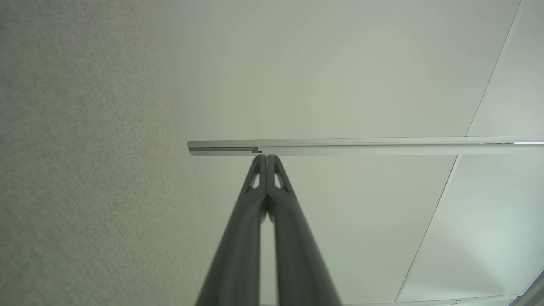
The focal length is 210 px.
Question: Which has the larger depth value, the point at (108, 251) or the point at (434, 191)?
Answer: Comparing how far the point at (108, 251) and the point at (434, 191) are from the camera, the farther is the point at (434, 191).

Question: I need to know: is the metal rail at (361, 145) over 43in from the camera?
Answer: no

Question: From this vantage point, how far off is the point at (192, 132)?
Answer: The point at (192, 132) appears at a camera distance of 27.6in.

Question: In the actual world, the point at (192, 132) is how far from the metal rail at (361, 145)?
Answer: As the crow flies, the point at (192, 132) to the metal rail at (361, 145) is 22.3in.

